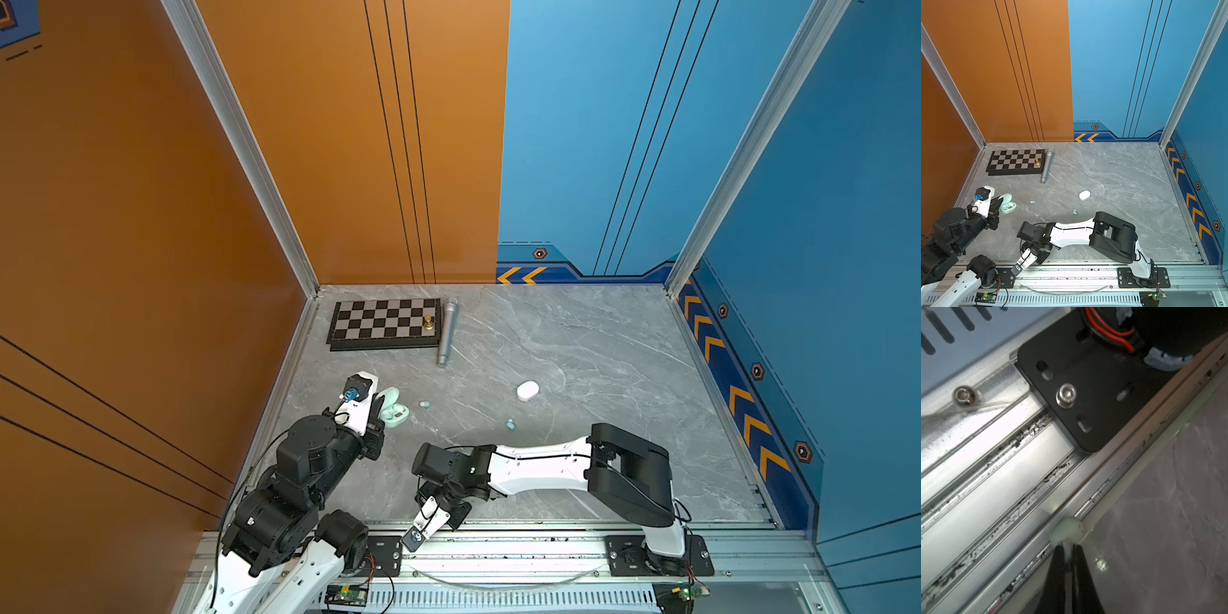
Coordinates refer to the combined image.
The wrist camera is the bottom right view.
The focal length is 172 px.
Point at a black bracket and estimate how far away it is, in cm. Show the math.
Location: (1081, 386)
Endpoints: (1045, 329), (1133, 416)
Apparent size = sqrt((1133 - 1045)^2 + (416 - 329)^2) = 124 px
Physical size: about 7.1 cm
Distance = focal length * physical size / apparent size = 172 * 7.1 / 124 = 9.8 cm
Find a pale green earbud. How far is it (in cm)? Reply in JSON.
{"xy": [1067, 529], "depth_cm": 9.9}
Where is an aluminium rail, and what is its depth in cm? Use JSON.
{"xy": [988, 479], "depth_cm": 9.4}
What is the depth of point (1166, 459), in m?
0.125
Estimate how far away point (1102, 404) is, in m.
0.104
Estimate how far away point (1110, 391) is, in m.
0.106
